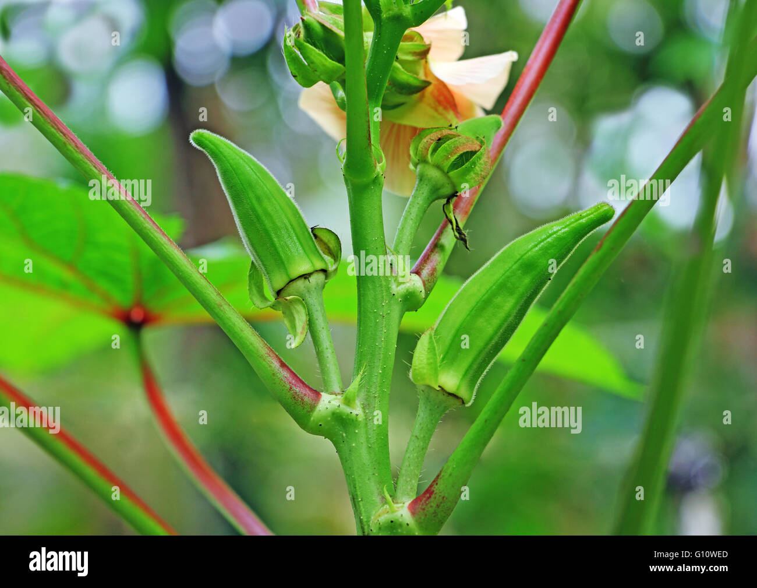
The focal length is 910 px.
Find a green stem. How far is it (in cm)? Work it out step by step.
Position in the image: (318, 328)
Endpoints: (303, 277), (337, 393)
Span in pixels = sqrt((337 - 303)^2 + (393 - 277)^2) = 121 px
Physical span: about 3.4 cm
Distance from the camera = focal length * physical span / span in pixels = 910 * 3.4 / 121 = 25.6 cm
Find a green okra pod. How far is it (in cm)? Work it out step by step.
Position in the image: (272, 233)
Endpoints: (205, 130), (307, 332)
Span in pixels = sqrt((307 - 205)^2 + (332 - 130)^2) = 226 px
Physical span: about 6.4 cm
Distance from the camera = focal length * physical span / span in pixels = 910 * 6.4 / 226 = 25.8 cm
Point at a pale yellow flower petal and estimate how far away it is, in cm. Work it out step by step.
Position in the image: (477, 76)
Endpoints: (437, 76), (509, 76)
Span in pixels = 509 - 437 = 72 px
Physical span: about 2.3 cm
Distance from the camera = focal length * physical span / span in pixels = 910 * 2.3 / 72 = 29.1 cm
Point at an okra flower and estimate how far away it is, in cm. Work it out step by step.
Position in the image: (428, 102)
Endpoints: (335, 138), (510, 50)
Span in pixels = sqrt((510 - 335)^2 + (138 - 50)^2) = 196 px
Physical span: about 6.4 cm
Distance from the camera = focal length * physical span / span in pixels = 910 * 6.4 / 196 = 29.7 cm
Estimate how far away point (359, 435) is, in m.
0.246
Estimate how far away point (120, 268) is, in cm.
40.4
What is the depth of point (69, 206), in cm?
36.9
